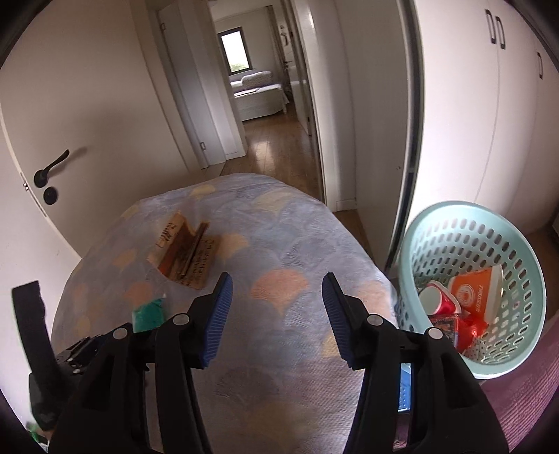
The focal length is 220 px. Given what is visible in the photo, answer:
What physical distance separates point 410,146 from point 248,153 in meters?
2.17

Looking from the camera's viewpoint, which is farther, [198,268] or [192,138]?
[192,138]

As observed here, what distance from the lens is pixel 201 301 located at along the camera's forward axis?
3.43 inches

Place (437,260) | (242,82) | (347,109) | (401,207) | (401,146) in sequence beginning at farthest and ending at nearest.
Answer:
(242,82) > (347,109) > (401,207) > (401,146) > (437,260)

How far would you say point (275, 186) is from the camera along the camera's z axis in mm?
313

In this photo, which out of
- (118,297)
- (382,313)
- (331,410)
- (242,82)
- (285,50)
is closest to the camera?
(331,410)

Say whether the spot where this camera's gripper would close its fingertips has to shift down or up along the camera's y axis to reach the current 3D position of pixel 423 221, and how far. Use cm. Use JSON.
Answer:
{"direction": "up", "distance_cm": 4.6}

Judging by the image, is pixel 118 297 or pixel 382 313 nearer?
pixel 382 313

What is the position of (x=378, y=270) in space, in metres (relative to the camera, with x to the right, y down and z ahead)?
(0.094, 0.040, 0.188)

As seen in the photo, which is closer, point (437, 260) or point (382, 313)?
point (382, 313)

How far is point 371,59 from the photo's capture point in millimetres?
502

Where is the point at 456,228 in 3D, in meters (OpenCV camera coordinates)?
(0.285, 0.000, 0.260)

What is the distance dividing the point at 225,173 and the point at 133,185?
1490 mm

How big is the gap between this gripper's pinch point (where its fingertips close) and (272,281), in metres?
0.08

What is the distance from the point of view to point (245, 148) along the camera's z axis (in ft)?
7.87

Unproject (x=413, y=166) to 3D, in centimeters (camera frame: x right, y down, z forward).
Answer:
(36.9, -17.0, 49.1)

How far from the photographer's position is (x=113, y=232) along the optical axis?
35.0cm

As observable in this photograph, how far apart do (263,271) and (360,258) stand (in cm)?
9.8

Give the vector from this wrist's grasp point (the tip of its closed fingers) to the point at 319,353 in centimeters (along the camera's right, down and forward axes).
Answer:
(3.0, 6.2, 1.9)

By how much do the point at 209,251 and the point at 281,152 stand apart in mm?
2168

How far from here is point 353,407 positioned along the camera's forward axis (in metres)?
0.11

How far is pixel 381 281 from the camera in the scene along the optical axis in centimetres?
17.7

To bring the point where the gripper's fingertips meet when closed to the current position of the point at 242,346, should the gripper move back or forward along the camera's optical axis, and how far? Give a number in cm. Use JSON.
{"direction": "forward", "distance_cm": 3.6}

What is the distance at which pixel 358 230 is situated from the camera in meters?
1.18

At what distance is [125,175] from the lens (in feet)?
2.19

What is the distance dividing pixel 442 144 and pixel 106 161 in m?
1.06

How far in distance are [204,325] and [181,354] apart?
0.02 meters
